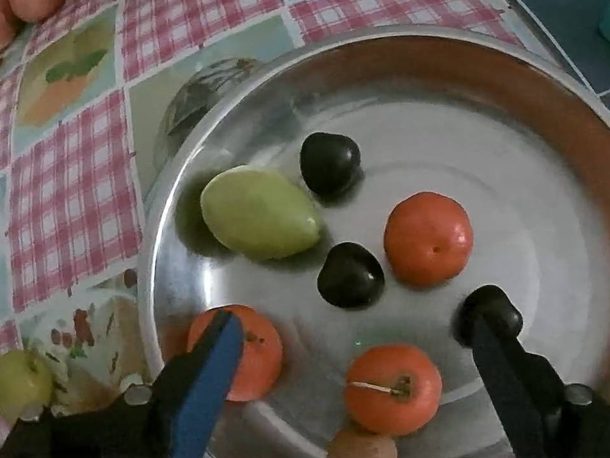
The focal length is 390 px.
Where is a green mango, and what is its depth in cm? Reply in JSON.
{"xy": [255, 212], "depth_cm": 15.6}
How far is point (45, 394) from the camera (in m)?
0.150
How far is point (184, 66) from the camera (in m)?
0.228
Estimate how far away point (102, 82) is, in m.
0.233
